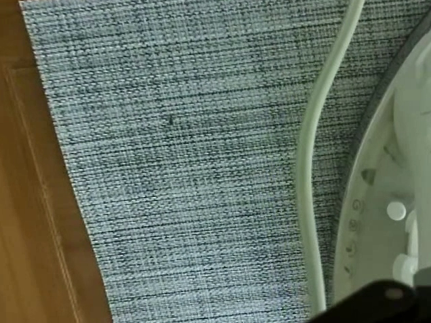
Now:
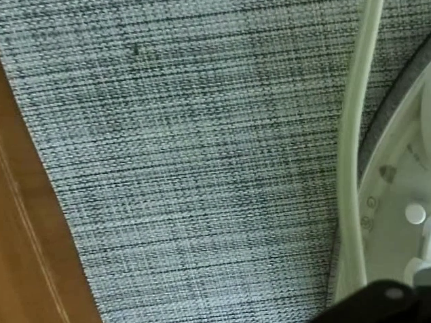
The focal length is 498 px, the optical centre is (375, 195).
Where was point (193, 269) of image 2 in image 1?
[211, 319]
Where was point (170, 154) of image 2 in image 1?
[195, 211]
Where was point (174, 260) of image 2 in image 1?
[194, 310]
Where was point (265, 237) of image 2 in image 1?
[279, 289]
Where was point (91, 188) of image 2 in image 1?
[124, 242]
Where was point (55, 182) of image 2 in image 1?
[92, 235]
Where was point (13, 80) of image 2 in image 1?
[64, 146]
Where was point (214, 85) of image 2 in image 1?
[237, 151]
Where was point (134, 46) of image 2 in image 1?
[169, 117]
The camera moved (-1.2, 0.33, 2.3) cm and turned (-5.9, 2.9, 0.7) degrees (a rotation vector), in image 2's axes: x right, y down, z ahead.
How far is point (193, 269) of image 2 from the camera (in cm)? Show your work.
Match in image 1: (211, 319)
Lens distortion: small
With the camera's turn undone = (211, 319) rotated by (5.9, -2.9, -0.7) degrees = (187, 270)
Parallax in x = 187 - 193 = -6 px, too small to triangulate
Depth ≈ 31.0 cm
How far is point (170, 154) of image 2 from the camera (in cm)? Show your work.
Match in image 1: (195, 211)
Lens distortion: small
With the camera's turn undone = (195, 211) rotated by (5.9, -2.9, -0.7) degrees = (165, 162)
Parallax in y = 162 - 154 = 8 px, too small to triangulate
Depth ≈ 28.5 cm
